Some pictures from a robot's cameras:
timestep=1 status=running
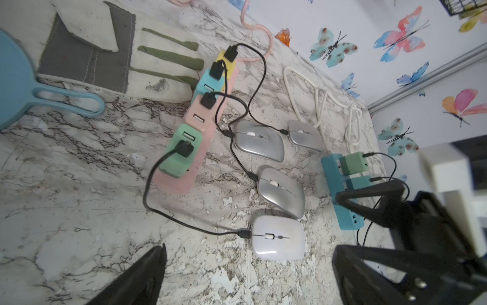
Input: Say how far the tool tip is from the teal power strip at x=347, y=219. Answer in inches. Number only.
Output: 14.1
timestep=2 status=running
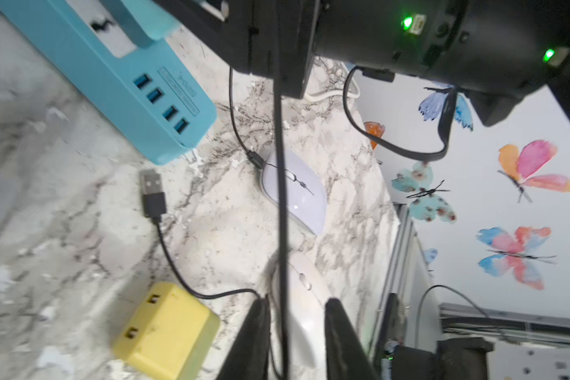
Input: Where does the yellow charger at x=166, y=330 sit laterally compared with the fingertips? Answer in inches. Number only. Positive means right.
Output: -2.8
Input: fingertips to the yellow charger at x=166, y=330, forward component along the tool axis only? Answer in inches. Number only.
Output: 1.3
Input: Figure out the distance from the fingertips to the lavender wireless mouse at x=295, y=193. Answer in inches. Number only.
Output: 7.1
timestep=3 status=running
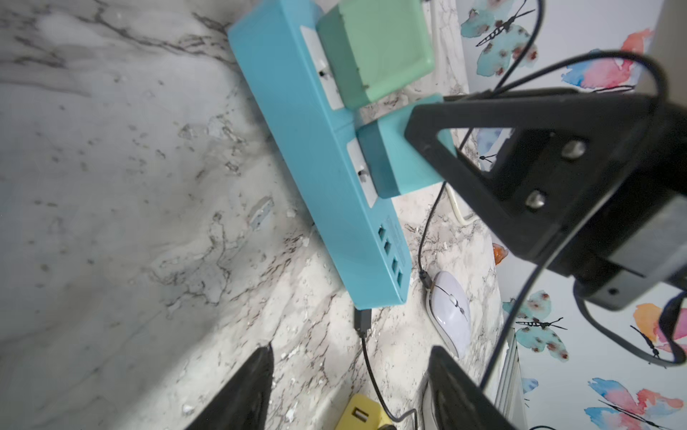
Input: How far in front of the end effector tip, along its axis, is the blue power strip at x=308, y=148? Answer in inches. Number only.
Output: 2.2
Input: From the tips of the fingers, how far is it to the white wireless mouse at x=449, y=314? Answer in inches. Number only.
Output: 7.5
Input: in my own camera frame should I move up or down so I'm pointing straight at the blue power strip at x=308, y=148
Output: up
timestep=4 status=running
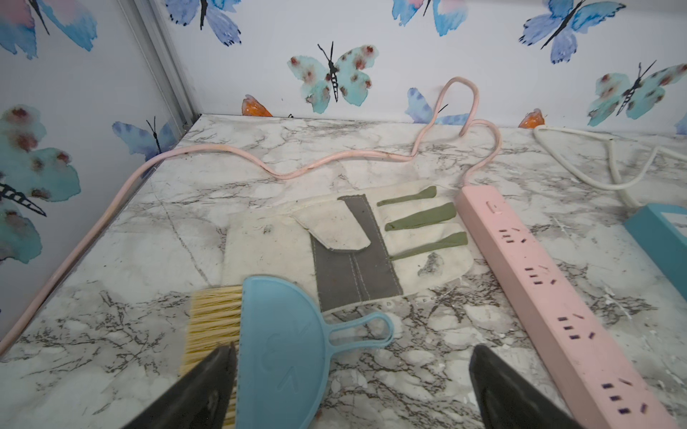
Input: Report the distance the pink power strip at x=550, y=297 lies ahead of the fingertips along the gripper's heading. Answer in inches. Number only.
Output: 3.4
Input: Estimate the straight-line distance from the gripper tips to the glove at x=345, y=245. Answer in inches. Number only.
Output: 6.0
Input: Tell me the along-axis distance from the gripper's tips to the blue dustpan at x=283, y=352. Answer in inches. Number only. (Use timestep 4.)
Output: 2.2
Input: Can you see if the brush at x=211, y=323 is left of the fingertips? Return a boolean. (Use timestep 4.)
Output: True
